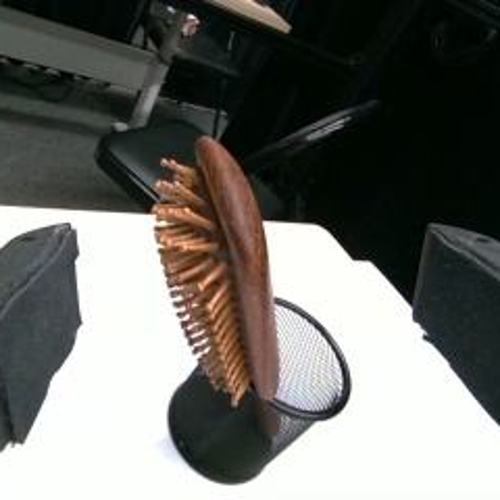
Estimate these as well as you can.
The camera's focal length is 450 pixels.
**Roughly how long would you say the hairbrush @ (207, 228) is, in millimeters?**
roughly 107 millimeters

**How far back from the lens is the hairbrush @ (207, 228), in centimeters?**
roughly 16.8 centimeters

